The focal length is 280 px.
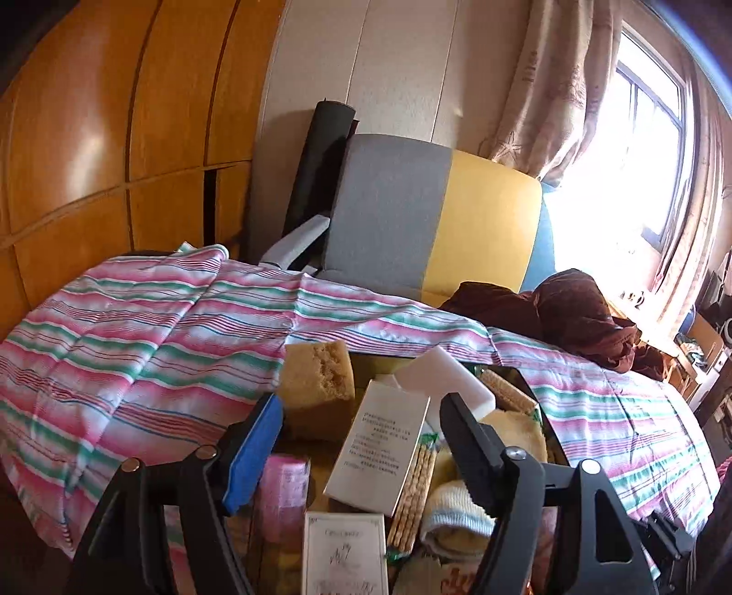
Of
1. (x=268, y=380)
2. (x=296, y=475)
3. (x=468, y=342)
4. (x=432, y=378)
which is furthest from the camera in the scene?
(x=468, y=342)

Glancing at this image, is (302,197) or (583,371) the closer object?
(583,371)

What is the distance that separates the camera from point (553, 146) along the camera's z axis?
763mm

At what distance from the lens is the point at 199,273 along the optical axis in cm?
46.3

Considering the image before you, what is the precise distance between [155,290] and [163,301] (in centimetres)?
4.9

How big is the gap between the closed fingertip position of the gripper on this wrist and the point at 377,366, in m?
0.169

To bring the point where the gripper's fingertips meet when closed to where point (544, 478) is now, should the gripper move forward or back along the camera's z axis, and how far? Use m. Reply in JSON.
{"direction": "back", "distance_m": 0.074}

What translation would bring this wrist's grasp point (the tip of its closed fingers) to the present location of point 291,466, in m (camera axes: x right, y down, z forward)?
(-0.044, 0.060, 0.030)

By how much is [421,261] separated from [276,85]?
3.515ft

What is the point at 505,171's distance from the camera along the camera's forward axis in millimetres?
840

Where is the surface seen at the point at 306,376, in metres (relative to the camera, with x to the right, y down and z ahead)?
(-0.043, 0.046, 0.219)

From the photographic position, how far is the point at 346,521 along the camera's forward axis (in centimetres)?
14.4

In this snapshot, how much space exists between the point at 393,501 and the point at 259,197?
4.575ft

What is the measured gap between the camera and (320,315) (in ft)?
1.402

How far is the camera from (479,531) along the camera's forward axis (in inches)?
5.05

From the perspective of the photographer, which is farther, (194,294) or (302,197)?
(302,197)

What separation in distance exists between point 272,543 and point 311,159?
1135 millimetres

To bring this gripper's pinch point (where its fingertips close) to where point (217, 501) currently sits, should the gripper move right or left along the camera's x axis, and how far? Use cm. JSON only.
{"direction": "left", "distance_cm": 3.8}

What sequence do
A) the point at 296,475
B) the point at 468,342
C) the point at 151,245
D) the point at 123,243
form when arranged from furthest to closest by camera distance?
1. the point at 151,245
2. the point at 123,243
3. the point at 468,342
4. the point at 296,475

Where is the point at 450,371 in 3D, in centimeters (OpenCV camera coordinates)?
(8.5, 4.9, 25.2)

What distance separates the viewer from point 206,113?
2.240 ft

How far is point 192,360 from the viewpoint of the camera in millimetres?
305

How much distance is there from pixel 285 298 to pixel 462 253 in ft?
2.360

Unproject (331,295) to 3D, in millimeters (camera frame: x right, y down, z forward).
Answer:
(-50, -41, 478)

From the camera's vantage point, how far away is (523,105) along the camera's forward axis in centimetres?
74.0

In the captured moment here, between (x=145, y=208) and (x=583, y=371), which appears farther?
(x=145, y=208)

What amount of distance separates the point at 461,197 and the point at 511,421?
871 millimetres
